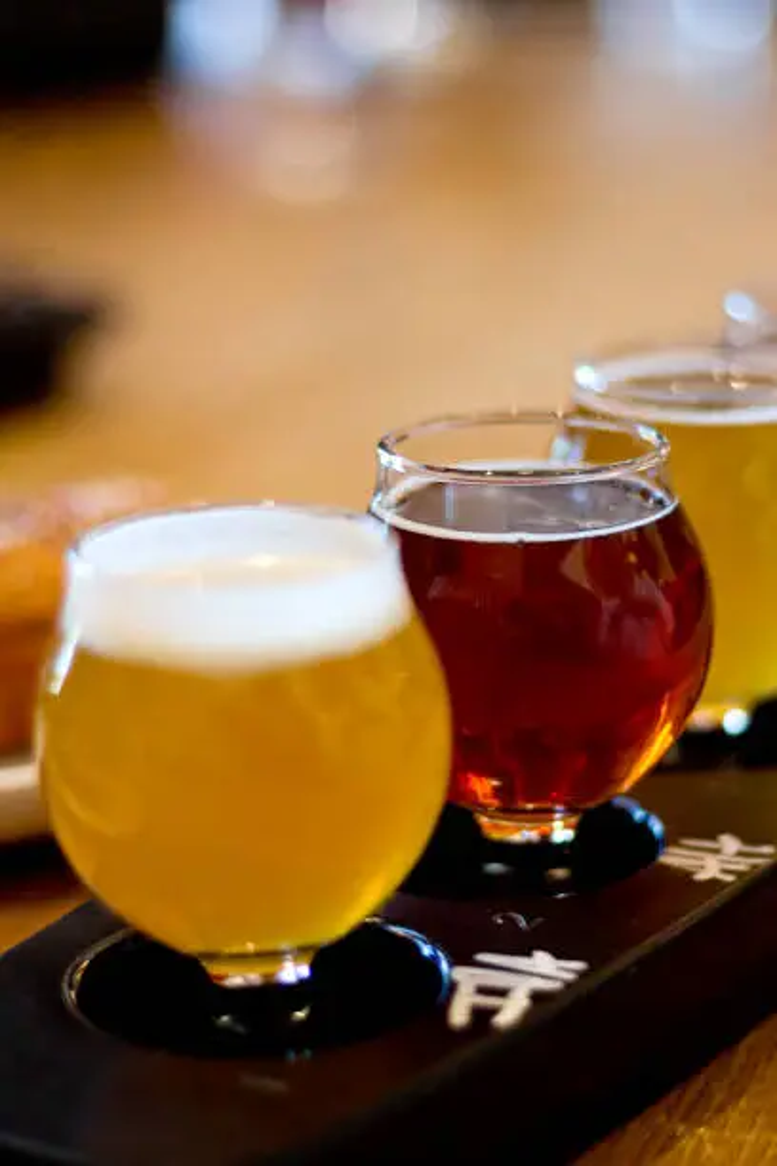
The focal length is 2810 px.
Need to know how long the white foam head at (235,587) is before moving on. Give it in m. around 0.057 meters
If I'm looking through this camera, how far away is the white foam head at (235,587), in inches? around 18.5 inches
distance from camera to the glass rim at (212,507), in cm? around 50.9 centimeters
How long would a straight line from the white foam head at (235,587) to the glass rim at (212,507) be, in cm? around 4.3 centimeters
